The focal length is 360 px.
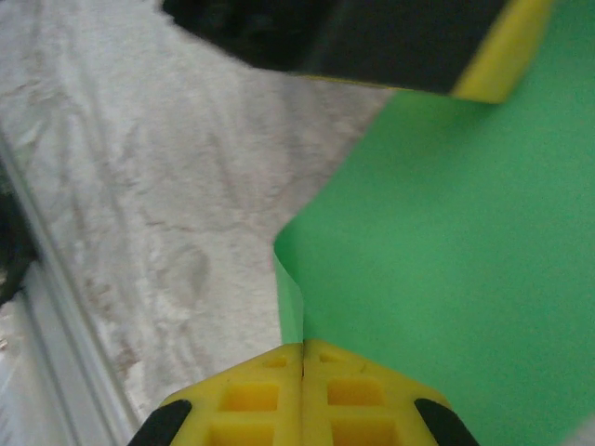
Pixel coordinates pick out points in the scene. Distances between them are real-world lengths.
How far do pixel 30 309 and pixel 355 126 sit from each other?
0.269 meters

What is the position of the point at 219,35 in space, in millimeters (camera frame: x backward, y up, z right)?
(-72, 37, -16)

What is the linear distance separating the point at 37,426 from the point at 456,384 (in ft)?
0.855

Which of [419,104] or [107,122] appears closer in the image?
[419,104]

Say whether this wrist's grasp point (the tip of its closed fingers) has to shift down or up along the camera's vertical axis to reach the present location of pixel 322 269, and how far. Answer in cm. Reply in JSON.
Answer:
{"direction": "up", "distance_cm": 1.8}

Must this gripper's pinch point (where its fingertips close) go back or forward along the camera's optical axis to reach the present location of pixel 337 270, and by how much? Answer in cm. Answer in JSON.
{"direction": "forward", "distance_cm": 3.6}

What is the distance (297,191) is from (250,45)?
7.6cm

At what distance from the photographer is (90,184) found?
0.239 m

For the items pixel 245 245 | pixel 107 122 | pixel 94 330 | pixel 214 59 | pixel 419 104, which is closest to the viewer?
pixel 419 104

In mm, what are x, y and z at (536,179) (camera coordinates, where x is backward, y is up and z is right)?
(-100, 12, 66)

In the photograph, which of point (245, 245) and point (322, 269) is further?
point (245, 245)

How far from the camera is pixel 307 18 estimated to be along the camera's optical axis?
73 millimetres

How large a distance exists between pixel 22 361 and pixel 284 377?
273 millimetres

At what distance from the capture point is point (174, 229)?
184 mm

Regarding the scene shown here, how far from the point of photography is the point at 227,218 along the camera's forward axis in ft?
0.541

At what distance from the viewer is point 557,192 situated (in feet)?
0.317

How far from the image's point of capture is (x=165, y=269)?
7.23 inches

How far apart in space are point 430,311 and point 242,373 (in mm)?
64

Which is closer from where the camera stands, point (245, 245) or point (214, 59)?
point (245, 245)

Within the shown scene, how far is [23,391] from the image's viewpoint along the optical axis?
0.807 ft

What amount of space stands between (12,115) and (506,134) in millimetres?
415

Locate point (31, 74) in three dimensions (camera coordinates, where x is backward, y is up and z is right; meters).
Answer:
(-0.331, 0.137, -0.247)

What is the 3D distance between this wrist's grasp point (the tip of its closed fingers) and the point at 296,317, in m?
0.038

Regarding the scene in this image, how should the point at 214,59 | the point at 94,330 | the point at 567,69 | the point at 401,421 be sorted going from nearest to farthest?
the point at 401,421 < the point at 567,69 < the point at 214,59 < the point at 94,330

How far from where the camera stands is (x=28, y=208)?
289mm

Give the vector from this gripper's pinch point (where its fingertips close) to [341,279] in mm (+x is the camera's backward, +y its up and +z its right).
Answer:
(-34, 16, 14)

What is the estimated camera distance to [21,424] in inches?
9.48
